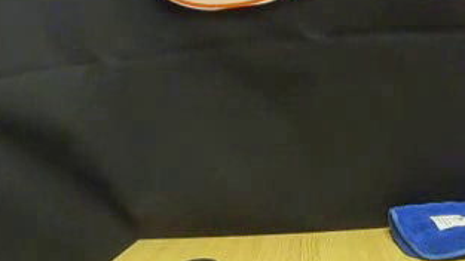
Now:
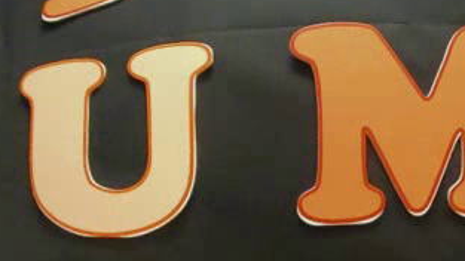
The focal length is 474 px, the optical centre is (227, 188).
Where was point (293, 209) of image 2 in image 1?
out of view
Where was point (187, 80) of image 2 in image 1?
out of view
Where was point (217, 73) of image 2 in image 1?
out of view
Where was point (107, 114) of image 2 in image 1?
out of view
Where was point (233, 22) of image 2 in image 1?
out of view
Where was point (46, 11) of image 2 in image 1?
out of view
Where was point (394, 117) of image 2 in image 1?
out of view
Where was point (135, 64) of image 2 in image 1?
out of view
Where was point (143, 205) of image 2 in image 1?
out of view
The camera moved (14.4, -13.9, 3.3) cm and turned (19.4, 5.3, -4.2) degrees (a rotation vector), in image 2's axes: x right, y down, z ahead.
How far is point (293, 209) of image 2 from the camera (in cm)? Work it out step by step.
Same point in image 1: out of view, so can't triangulate
Depth: about 66.1 cm
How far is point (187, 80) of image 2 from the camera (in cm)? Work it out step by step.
Same point in image 1: out of view, so can't triangulate
Depth: about 68.5 cm
